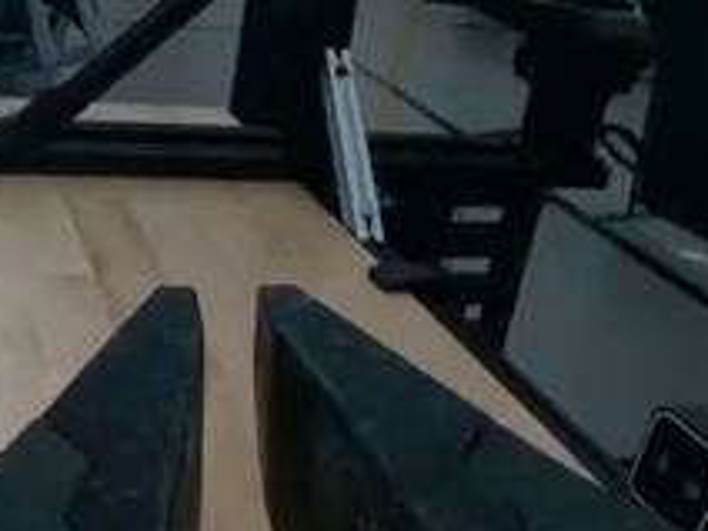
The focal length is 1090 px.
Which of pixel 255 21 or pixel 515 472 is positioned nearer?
pixel 515 472

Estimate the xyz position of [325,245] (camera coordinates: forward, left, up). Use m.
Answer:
(0.744, 0.022, 0.014)

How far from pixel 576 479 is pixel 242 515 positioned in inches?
16.03

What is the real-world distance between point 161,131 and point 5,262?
0.231 meters

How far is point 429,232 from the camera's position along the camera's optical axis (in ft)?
2.913

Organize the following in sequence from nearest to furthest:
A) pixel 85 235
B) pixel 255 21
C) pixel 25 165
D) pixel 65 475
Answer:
pixel 65 475
pixel 85 235
pixel 25 165
pixel 255 21

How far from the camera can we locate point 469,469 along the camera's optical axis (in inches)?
2.86

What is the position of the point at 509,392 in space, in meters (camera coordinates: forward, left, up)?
(0.605, -0.078, -0.065)

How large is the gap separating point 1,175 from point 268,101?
22.9 centimetres

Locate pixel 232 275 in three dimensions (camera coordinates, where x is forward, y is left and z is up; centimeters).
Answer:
(67.2, 7.7, -0.6)

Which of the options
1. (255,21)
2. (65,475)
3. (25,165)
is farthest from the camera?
(255,21)

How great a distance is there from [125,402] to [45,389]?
46.0cm

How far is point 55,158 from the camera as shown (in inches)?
30.04

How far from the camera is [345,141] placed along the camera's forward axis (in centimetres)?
78.4

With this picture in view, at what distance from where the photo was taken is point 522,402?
0.597 meters

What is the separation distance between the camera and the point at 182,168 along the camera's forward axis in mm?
807

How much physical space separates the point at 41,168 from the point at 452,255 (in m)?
0.341

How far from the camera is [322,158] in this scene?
2.677 feet

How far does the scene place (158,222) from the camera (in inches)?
28.58

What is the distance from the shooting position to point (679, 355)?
2725 mm

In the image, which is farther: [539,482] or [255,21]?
[255,21]

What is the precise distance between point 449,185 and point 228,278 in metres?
0.283
